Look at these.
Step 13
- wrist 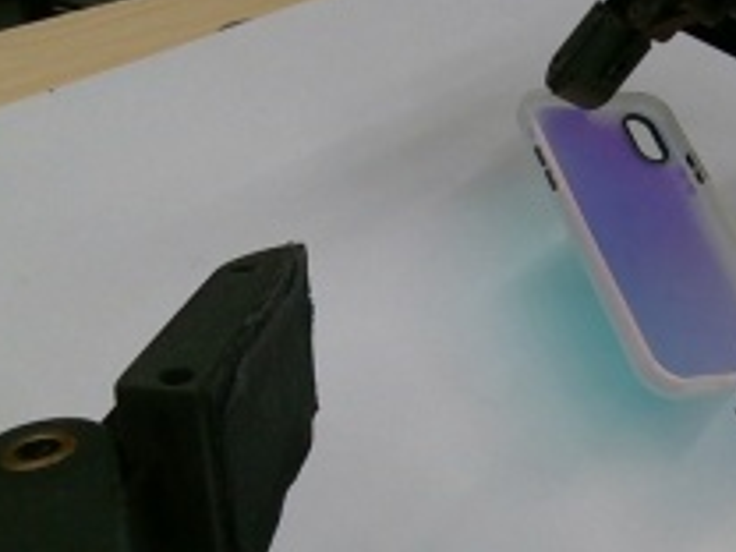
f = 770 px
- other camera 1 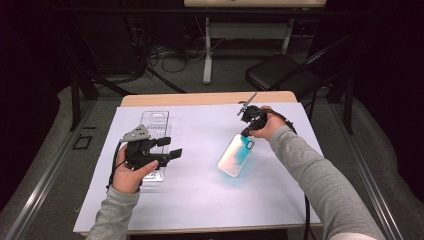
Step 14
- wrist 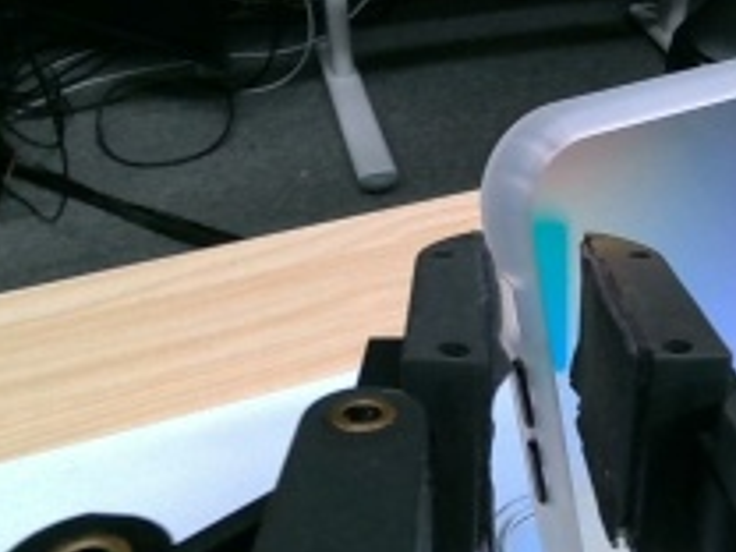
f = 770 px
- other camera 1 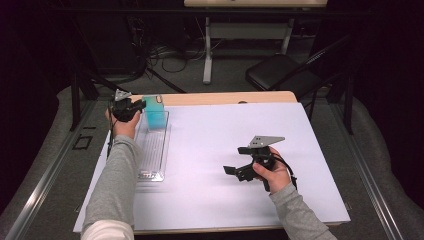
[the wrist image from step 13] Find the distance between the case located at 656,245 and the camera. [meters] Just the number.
0.290

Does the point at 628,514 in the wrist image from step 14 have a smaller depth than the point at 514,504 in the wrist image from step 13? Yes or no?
Yes.

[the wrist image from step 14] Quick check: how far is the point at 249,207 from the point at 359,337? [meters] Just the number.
1.117

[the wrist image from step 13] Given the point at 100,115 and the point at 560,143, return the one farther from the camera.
point at 100,115

